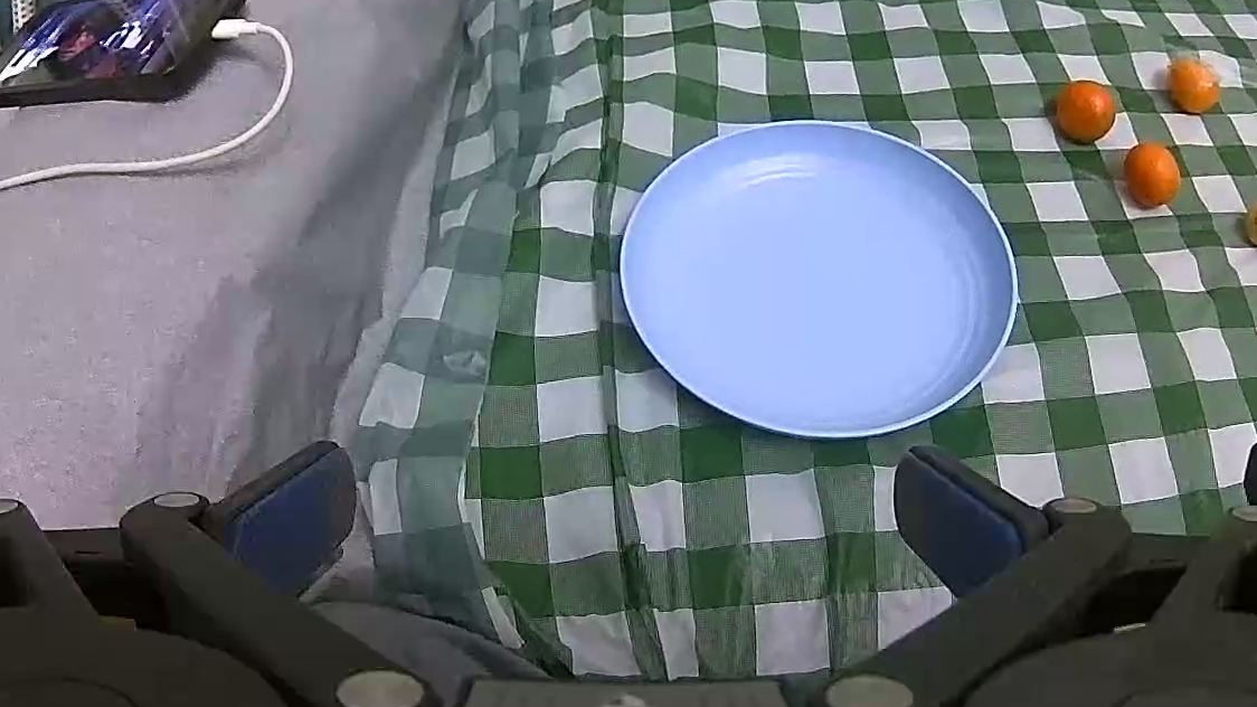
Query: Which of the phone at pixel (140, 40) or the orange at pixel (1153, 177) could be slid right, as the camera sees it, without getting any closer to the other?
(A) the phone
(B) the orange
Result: B
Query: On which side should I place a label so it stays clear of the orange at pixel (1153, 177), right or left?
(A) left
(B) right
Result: A
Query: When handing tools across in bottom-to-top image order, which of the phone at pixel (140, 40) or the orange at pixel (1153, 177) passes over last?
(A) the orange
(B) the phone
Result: B
